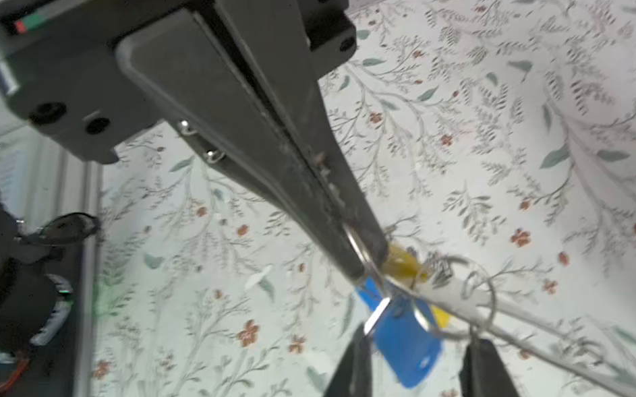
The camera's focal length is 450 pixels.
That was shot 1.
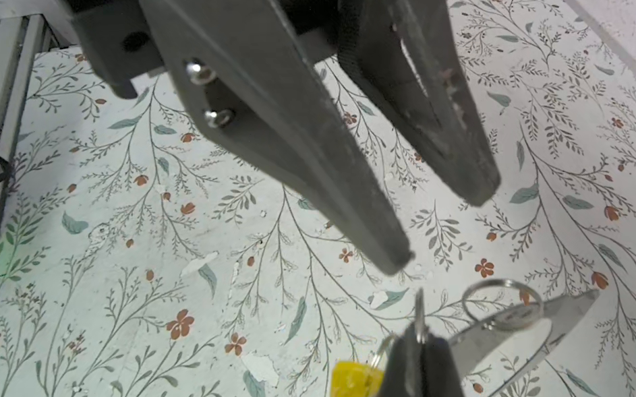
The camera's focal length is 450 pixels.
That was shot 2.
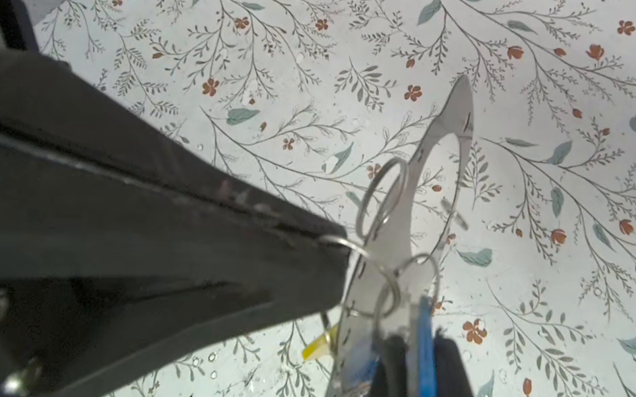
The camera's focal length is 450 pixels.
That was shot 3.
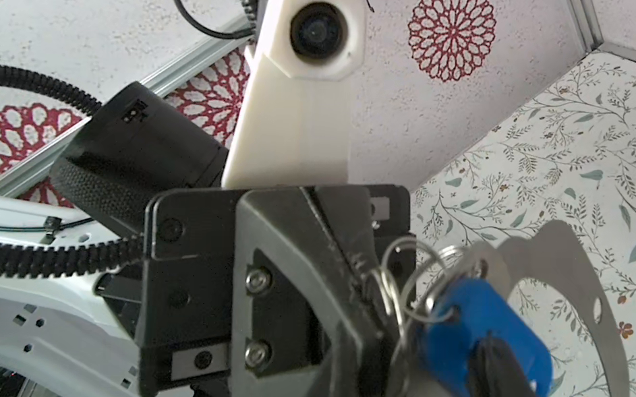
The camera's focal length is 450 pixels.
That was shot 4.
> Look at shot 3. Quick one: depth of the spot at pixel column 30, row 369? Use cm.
Looking through the camera, the spot at pixel column 30, row 369 is about 11.3 cm away.
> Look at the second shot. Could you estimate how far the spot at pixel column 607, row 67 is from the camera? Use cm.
The spot at pixel column 607, row 67 sits 52.2 cm from the camera.
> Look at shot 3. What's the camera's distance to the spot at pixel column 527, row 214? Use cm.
The estimated depth of the spot at pixel column 527, row 214 from the camera is 34.9 cm.
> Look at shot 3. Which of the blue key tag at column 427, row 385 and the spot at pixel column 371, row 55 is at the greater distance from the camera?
Depth comparison of the blue key tag at column 427, row 385 and the spot at pixel column 371, row 55: the farther is the spot at pixel column 371, row 55.
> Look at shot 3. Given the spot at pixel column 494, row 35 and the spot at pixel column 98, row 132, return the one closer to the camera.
Comparing how far the spot at pixel column 494, row 35 and the spot at pixel column 98, row 132 are from the camera, the nearer is the spot at pixel column 98, row 132.
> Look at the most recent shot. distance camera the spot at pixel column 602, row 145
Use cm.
The spot at pixel column 602, row 145 appears at a camera distance of 57.6 cm.
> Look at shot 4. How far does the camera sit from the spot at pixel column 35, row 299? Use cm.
Looking through the camera, the spot at pixel column 35, row 299 is about 36.7 cm away.
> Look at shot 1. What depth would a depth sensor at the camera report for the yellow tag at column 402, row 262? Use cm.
The yellow tag at column 402, row 262 sits 13.1 cm from the camera.
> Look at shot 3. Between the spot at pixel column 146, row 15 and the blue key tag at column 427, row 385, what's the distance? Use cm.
In the real scene, the spot at pixel column 146, row 15 and the blue key tag at column 427, row 385 are separated by 55.2 cm, point to point.
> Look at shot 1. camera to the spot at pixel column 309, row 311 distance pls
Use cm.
As far as I can tell, the spot at pixel column 309, row 311 is 43.0 cm from the camera.
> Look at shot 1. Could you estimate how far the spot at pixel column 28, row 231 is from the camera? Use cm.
In camera coordinates, the spot at pixel column 28, row 231 has a depth of 59.3 cm.
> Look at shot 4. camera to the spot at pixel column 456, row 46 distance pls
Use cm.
The spot at pixel column 456, row 46 appears at a camera distance of 74.6 cm.
